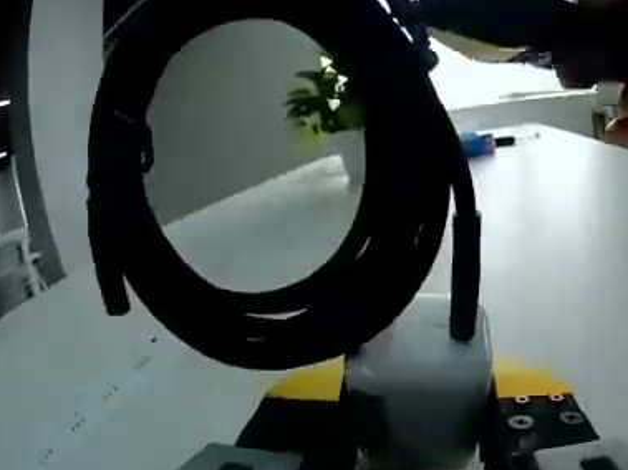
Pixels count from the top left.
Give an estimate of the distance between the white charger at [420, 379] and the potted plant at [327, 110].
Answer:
roughly 78.3 centimeters
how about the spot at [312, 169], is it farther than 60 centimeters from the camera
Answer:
yes
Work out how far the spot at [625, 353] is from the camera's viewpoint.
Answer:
roughly 12.3 centimeters
